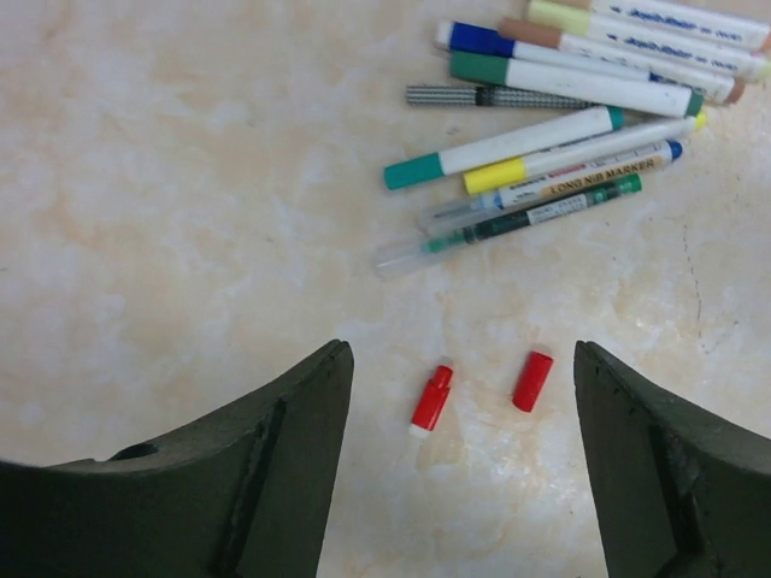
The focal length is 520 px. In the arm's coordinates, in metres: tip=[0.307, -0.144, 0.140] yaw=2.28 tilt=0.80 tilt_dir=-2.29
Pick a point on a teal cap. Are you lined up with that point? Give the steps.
Teal cap: at (419, 169)
Going straight down, the gripper lands at: (495, 307)
Error right in the image ≈ -0.037 m
Error up in the image ≈ 0.072 m
Image right, in the arm's axes = (cos(yaw), sin(yaw)) = (cos(2.28), sin(2.28)) = (-0.651, 0.759)
Image up, in the arm's axes = (-sin(yaw), cos(yaw)) = (-0.759, -0.651)
Move = error right × image right + error up × image up = -0.037 × (-0.651, 0.759) + 0.072 × (-0.759, -0.651) = (-0.031, -0.075) m
Goal = tip + move = (0.307, -0.144) + (-0.031, -0.075) = (0.276, -0.219) m
Length of the move = √((-0.031)² + (-0.075)²) = 0.081 m
Lined up (within 0.02 m)? 0.081 ≥ 0.02, so no
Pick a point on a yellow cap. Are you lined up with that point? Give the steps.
Yellow cap: at (504, 174)
Going straight down, the gripper lands at: (495, 307)
Error right in the image ≈ 0.005 m
Error up in the image ≈ 0.068 m
Image right, in the arm's axes = (cos(yaw), sin(yaw)) = (cos(2.28), sin(2.28)) = (-0.651, 0.759)
Image up, in the arm's axes = (-sin(yaw), cos(yaw)) = (-0.759, -0.651)
Move = error right × image right + error up × image up = 0.005 × (-0.651, 0.759) + 0.068 × (-0.759, -0.651) = (-0.055, -0.040) m
Goal = tip + move = (0.307, -0.144) + (-0.055, -0.040) = (0.252, -0.184) m
Length of the move = √((-0.055)² + (-0.040)²) = 0.068 m
Lined up (within 0.02 m)? 0.068 ≥ 0.02, so no
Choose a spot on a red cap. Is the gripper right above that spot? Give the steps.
Red cap: at (540, 361)
Going straight down, the gripper lands at: (495, 307)
Error right in the image ≈ 0.025 m
Error up in the image ≈ -0.028 m
Image right, in the arm's axes = (cos(yaw), sin(yaw)) = (cos(2.28), sin(2.28)) = (-0.651, 0.759)
Image up, in the arm's axes = (-sin(yaw), cos(yaw)) = (-0.759, -0.651)
Move = error right × image right + error up × image up = 0.025 × (-0.651, 0.759) + (-0.028) × (-0.759, -0.651) = (0.005, 0.037) m
Goal = tip + move = (0.307, -0.144) + (0.005, 0.037) = (0.312, -0.107) m
Length of the move = √(0.005² + 0.037²) = 0.037 m
Lined up (within 0.02 m)? 0.037 ≥ 0.02, so no
